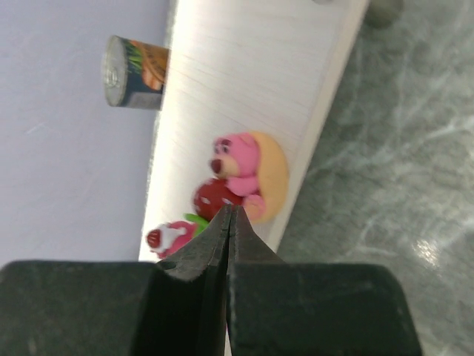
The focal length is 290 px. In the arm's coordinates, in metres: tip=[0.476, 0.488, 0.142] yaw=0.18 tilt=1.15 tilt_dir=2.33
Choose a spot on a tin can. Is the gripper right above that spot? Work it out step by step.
Tin can: pixel (134, 64)
Where the gripper would land: (355, 199)
Error right in the picture ≈ -0.180 m
Error up in the picture ≈ 0.131 m
Picture right, in the arm's axes = (cos(yaw), sin(yaw)) = (cos(0.18), sin(0.18)) = (0.984, 0.179)
Picture up, in the arm's axes = (-sin(yaw), cos(yaw)) = (-0.179, 0.984)
Move = error right * picture right + error up * picture up = -0.180 * (0.984, 0.179) + 0.131 * (-0.179, 0.984) = (-0.201, 0.097) m
Target = tip + move = (0.476, 0.488) + (-0.201, 0.097) = (0.275, 0.585) m
Distance to move = sqrt((-0.201)^2 + 0.097^2) = 0.223 m
Lined up (within 0.02 m)? 0.223 >= 0.02, so no
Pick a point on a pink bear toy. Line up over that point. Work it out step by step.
Pink bear toy: pixel (235, 159)
Where the gripper would land: (355, 199)
Error right in the picture ≈ -0.023 m
Error up in the picture ≈ 0.030 m
Picture right, in the arm's axes = (cos(yaw), sin(yaw)) = (cos(0.18), sin(0.18)) = (0.984, 0.179)
Picture up, in the arm's axes = (-sin(yaw), cos(yaw)) = (-0.179, 0.984)
Move = error right * picture right + error up * picture up = -0.023 * (0.984, 0.179) + 0.030 * (-0.179, 0.984) = (-0.028, 0.025) m
Target = tip + move = (0.476, 0.488) + (-0.028, 0.025) = (0.448, 0.513) m
Distance to move = sqrt((-0.028)^2 + 0.025^2) = 0.038 m
Lined up to begin with (within 0.02 m)? 0.038 >= 0.02, so no
